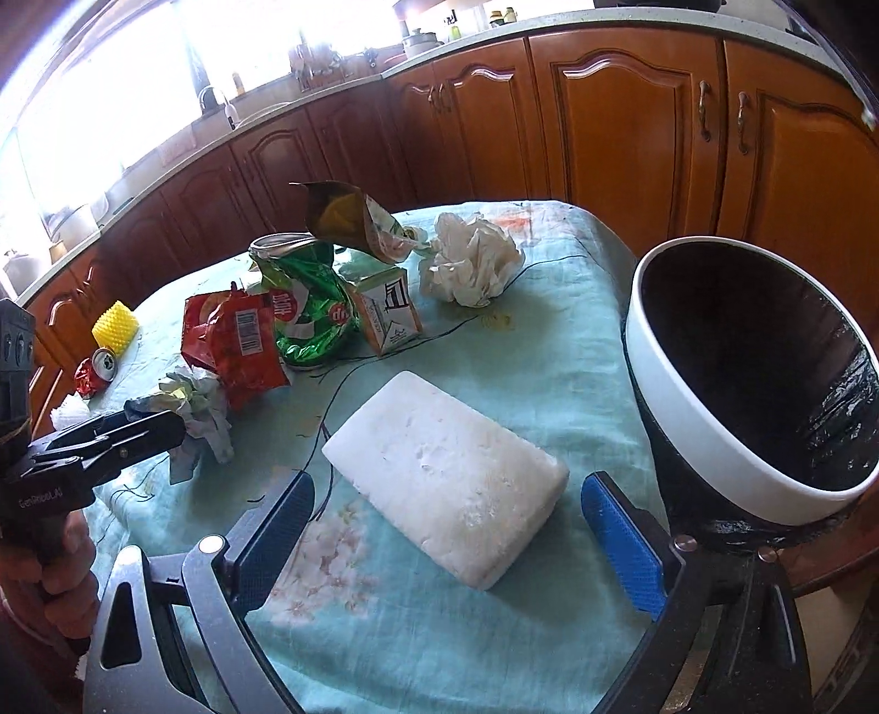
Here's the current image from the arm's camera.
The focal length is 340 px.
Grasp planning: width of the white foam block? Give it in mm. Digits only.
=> 47
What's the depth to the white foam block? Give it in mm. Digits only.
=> 101
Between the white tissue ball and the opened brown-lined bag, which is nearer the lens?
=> opened brown-lined bag
